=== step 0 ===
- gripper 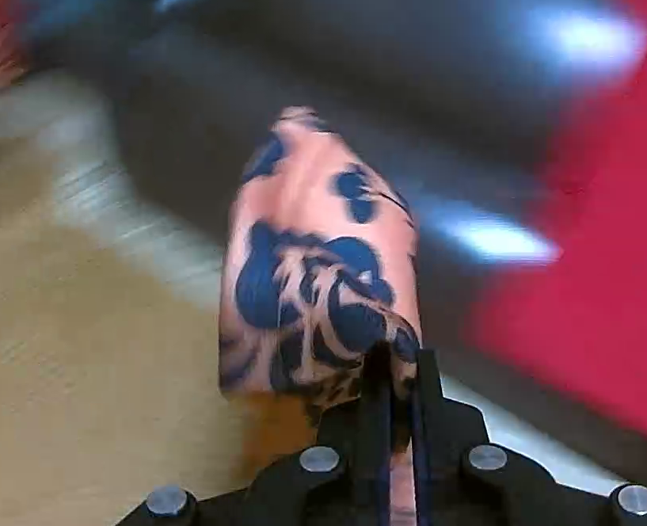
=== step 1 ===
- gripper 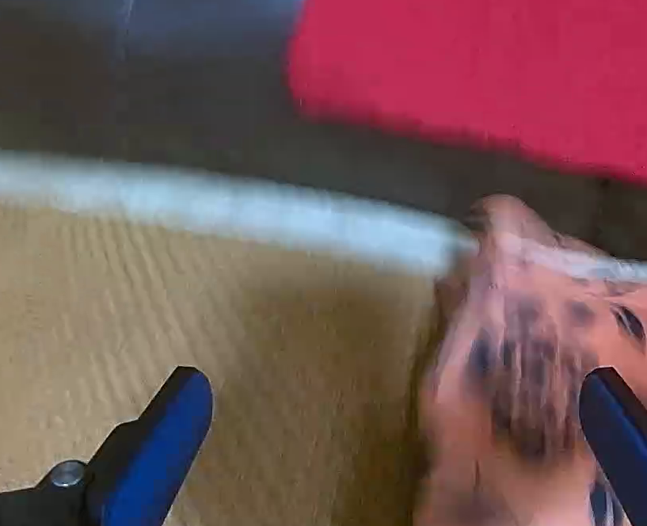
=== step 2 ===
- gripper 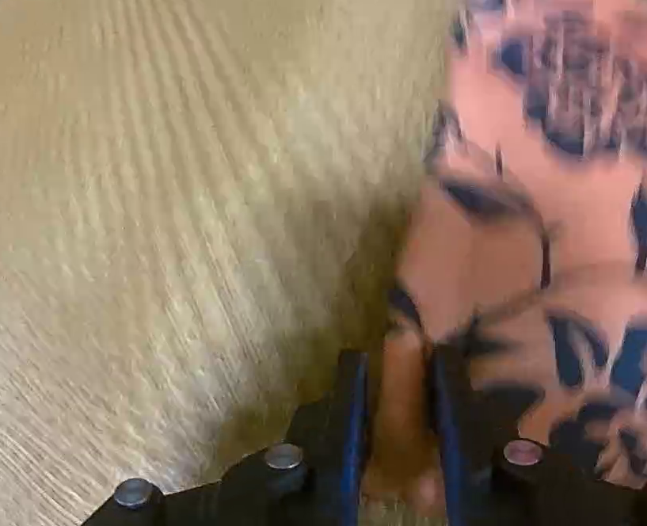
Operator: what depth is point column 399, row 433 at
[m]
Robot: 0.112 meters
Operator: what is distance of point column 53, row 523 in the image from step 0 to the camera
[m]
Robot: 0.253 meters
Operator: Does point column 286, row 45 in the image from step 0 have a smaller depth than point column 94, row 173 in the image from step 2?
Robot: no
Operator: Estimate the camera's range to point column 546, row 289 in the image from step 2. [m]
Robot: 0.121 meters
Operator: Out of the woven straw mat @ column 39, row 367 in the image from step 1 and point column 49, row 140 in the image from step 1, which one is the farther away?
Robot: point column 49, row 140 in the image from step 1
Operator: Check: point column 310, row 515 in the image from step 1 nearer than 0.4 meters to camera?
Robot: yes
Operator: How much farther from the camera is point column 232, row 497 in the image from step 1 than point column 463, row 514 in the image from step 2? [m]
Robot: 0.116 meters
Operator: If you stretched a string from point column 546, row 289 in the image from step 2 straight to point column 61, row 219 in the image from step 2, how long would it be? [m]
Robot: 0.185 meters
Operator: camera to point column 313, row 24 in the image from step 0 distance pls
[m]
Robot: 0.490 meters
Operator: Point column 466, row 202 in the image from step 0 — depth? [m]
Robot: 0.436 meters
